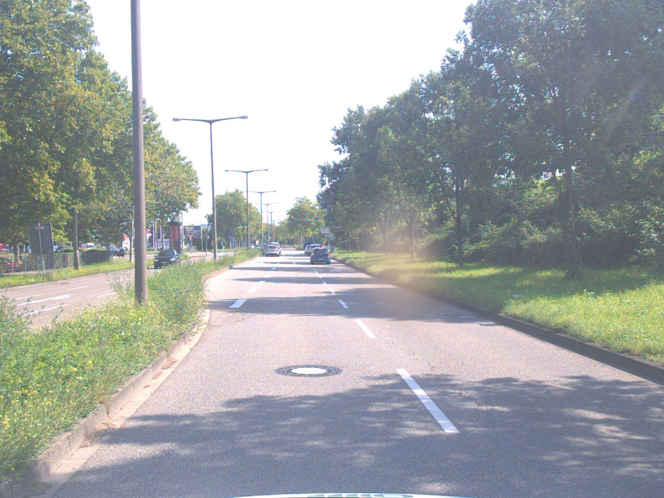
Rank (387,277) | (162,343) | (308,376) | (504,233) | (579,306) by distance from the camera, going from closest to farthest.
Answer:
(308,376) → (162,343) → (579,306) → (387,277) → (504,233)

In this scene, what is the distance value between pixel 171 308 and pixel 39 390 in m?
5.76

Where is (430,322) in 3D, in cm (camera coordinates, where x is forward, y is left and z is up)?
(1390, -204, -145)

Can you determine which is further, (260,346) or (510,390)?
(260,346)

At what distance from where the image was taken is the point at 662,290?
51.3 feet

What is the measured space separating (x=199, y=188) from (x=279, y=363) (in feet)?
225

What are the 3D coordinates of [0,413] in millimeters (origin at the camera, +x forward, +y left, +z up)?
(4727, 2350, -1108)

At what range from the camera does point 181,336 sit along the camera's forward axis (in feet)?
32.1

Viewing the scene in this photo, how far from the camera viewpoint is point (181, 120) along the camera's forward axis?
1831 inches

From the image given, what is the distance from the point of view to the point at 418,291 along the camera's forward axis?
78.5 feet

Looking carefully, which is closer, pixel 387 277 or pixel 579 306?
pixel 579 306

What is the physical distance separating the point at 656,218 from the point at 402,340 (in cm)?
1584

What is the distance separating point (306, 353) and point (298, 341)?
101cm

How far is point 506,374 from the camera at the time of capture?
8.19m

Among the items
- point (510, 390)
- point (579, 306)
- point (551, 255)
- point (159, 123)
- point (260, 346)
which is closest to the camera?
point (510, 390)

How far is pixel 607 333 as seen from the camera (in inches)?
397

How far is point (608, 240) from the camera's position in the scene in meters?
24.5

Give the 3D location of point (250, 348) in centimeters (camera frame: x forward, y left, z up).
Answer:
(1017, 124, -144)

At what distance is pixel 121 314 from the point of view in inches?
385

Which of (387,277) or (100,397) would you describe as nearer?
(100,397)

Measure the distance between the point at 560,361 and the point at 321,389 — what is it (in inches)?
149

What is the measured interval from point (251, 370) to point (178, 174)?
65.8 meters

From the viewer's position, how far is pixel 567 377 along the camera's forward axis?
317 inches
